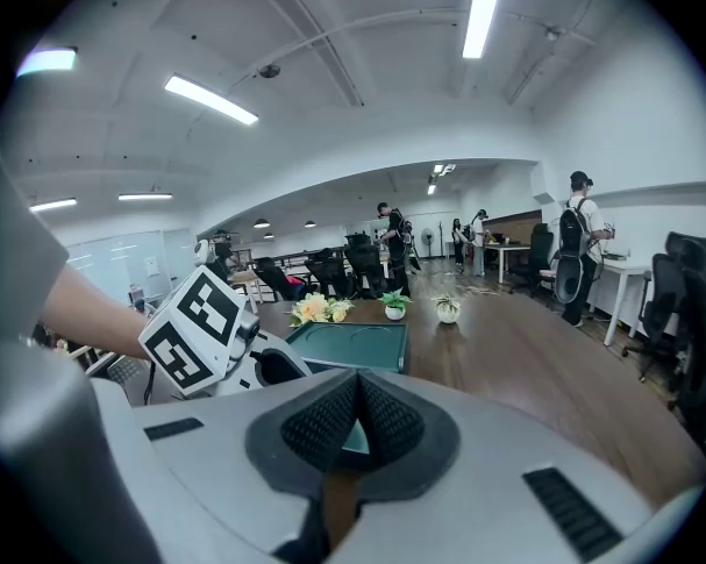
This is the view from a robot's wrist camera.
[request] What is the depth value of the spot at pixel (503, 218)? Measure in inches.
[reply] about 125.3 in
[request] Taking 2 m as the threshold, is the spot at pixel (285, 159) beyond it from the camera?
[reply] yes
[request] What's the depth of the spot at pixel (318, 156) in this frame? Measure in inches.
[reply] about 103.6 in
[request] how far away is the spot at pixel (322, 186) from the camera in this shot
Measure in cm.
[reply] about 292.7 cm
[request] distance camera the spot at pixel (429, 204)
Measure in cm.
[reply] about 474.3 cm
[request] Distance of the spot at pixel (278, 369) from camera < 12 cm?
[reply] no
